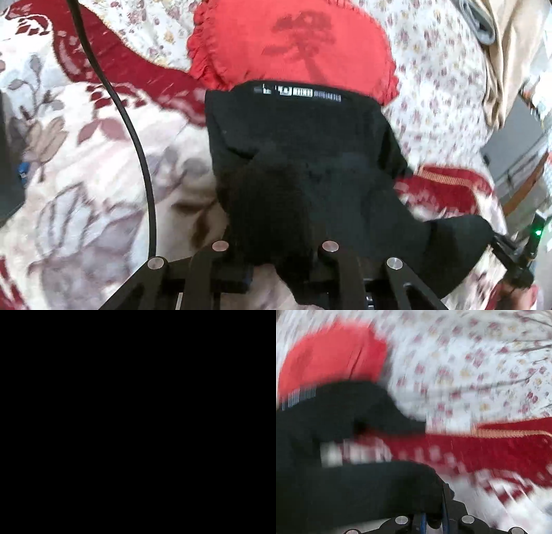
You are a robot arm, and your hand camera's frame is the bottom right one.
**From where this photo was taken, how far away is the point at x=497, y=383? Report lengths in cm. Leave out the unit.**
38.4

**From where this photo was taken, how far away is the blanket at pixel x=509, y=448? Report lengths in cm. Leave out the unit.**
28.6

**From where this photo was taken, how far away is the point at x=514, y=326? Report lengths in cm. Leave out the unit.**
35.1

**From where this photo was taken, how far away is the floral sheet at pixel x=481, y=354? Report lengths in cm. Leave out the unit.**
40.4

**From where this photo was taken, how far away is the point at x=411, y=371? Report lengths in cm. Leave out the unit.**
42.0

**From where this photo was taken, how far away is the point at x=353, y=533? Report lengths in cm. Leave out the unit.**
5.9

